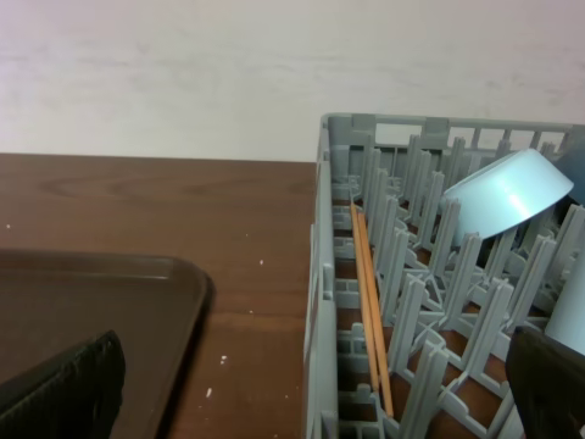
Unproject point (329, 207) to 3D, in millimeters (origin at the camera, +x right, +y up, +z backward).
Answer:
(28, 9, -295)

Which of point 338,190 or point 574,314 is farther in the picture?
point 338,190

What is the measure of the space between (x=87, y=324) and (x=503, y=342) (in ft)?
1.070

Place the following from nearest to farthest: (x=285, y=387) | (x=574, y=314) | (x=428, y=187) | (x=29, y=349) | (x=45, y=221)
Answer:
(x=574, y=314) → (x=285, y=387) → (x=29, y=349) → (x=428, y=187) → (x=45, y=221)

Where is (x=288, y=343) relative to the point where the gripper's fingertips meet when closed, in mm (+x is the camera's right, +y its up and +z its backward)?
(-6, -63, -219)

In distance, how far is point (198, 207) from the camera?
490 millimetres

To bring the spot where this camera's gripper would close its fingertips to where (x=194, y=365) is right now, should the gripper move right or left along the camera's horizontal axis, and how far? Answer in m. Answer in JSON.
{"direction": "left", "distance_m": 0.075}

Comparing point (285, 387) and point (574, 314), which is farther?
point (285, 387)

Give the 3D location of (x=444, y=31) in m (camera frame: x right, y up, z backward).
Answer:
(0.199, 0.247, -0.507)

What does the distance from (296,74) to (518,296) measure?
15.36 inches

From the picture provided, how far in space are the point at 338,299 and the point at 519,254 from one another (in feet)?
0.579

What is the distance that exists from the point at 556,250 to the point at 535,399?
316mm

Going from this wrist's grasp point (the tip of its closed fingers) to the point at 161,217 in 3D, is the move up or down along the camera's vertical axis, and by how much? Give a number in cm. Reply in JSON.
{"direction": "up", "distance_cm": 3.7}

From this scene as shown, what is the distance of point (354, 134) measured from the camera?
1.669 feet

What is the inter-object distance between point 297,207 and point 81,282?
249 mm

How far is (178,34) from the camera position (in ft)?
1.719

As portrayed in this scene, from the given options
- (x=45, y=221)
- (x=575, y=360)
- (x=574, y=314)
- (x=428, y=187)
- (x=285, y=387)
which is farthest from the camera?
(x=45, y=221)

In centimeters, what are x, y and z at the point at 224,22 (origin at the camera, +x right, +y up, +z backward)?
(-8.7, 25.6, -51.3)

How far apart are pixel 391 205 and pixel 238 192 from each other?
0.840ft

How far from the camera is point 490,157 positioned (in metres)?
0.500

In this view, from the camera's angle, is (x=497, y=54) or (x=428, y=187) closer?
(x=428, y=187)

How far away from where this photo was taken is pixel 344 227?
43.4 centimetres

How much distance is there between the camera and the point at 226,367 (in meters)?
0.293

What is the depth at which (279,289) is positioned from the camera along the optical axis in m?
0.368

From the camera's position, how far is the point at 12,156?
2.008ft

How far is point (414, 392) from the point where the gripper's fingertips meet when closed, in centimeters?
14.1

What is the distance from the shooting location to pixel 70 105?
1.903ft
